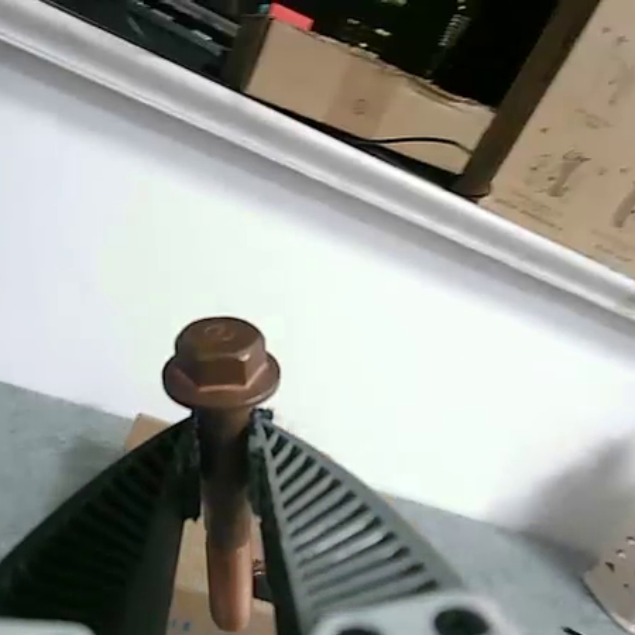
Estimate the actual length of the cardboard box @ x=287, y=67.

Approximately 212 mm.

Does the cardboard box @ x=287, y=67 fit in 90 mm of space side to side?

Yes.

How much distance separates the camera from the copper bolt?

Approximately 115 mm.

I need the actual distance from the cardboard box @ x=287, y=67 to the copper bolt @ x=220, y=395, not the on-screen one.

Approximately 427 mm.

Give me the depth of the cardboard box @ x=287, y=67.

Approximately 482 mm.

